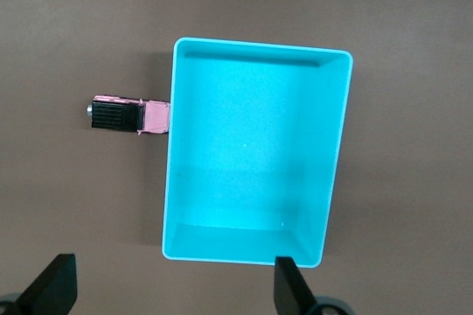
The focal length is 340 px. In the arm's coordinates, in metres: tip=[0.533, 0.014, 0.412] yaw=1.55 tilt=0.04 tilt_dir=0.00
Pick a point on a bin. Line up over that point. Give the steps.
Bin: at (170, 192)
Going straight down, the gripper lands at: (191, 137)
Gap right in the picture ≈ -0.031 m
Gap up in the picture ≈ -0.069 m
Picture right, in the arm's axes = (cos(yaw), sin(yaw)) = (cos(1.55), sin(1.55)) = (0.021, 1.000)
Picture up, in the arm's axes = (-sin(yaw), cos(yaw)) = (-1.000, 0.021)
Move = gap right × picture right + gap up × picture up = -0.031 × (0.021, 1.000) + (-0.069) × (-1.000, 0.021) = (0.068, -0.032) m
New position = tip + move = (0.533, 0.014) + (0.068, -0.032) = (0.601, -0.018) m
Distance to move = √(0.068² + (-0.032)²) = 0.075 m
Lined up before the move (within 0.02 m)? 0.075 ≥ 0.02, so no
